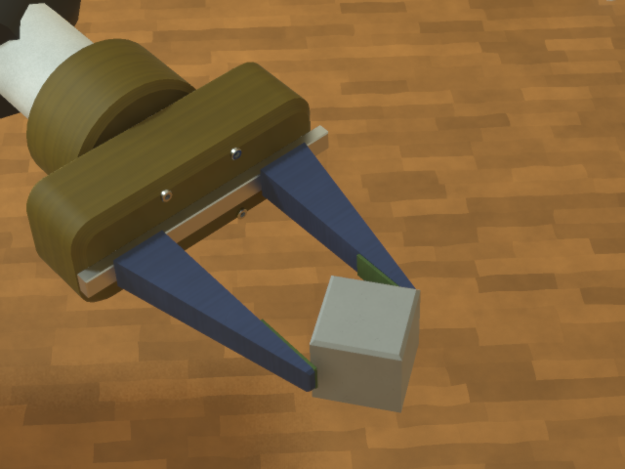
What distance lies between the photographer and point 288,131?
0.608m

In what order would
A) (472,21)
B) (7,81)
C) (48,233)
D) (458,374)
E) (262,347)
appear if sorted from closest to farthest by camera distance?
(262,347)
(48,233)
(7,81)
(458,374)
(472,21)

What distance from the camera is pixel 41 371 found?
4.970 feet

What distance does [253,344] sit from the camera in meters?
0.542

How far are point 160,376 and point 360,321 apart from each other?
0.999m

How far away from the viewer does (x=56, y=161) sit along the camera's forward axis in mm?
607

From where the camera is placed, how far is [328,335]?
0.529 meters

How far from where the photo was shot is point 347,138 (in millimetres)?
1807

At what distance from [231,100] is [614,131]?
1.281 meters

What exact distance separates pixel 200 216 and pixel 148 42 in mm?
1397

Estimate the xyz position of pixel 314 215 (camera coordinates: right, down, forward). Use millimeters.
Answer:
(1, -7, 582)

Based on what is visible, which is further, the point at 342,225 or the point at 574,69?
the point at 574,69

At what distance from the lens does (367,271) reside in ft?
1.864

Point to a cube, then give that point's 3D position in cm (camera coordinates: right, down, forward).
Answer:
(365, 343), at (1.8, 3.8, 52.6)

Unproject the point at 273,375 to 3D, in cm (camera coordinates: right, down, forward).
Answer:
(-3.8, 14.1, 151.3)

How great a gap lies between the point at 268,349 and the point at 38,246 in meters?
0.112

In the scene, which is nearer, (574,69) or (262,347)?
(262,347)

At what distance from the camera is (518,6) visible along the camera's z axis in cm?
202.8
